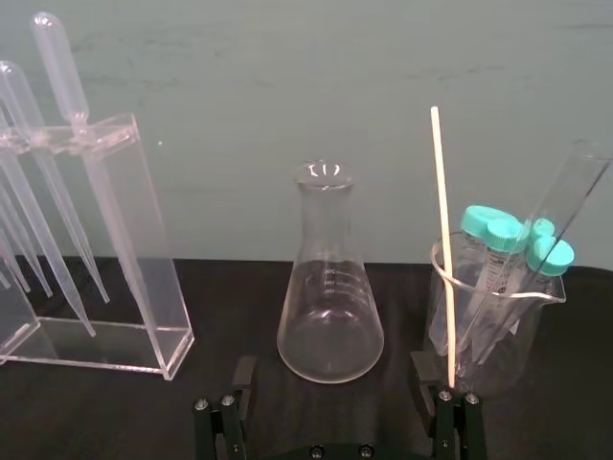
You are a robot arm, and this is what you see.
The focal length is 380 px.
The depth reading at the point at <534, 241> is 8.3 inches.
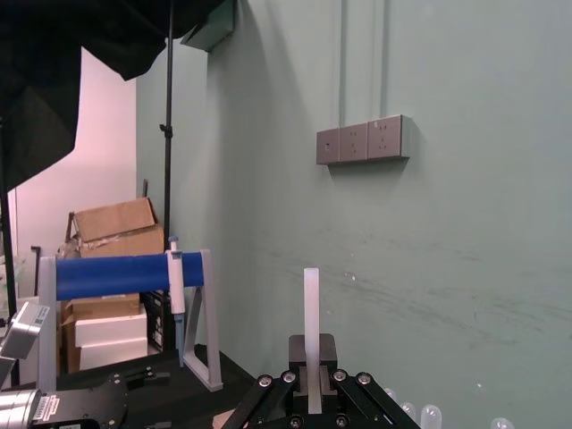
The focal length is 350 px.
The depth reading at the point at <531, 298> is 22.6 inches.
